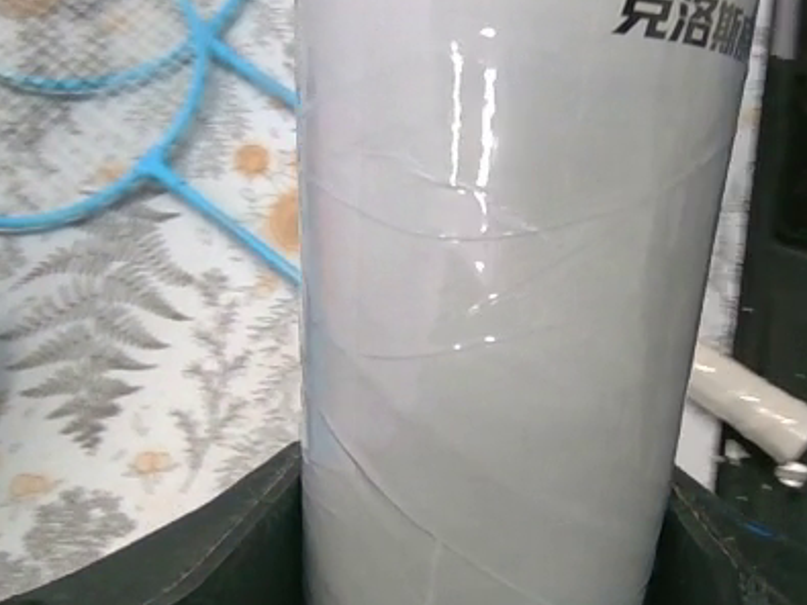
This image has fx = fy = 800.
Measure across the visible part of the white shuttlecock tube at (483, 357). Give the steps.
Physical size ≈ 5.0 cm
Endpoints: (305, 357), (691, 357)
Apparent size = 691 - 305 = 386 px
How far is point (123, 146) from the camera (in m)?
0.464
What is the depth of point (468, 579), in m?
0.098
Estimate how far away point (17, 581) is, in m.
0.366
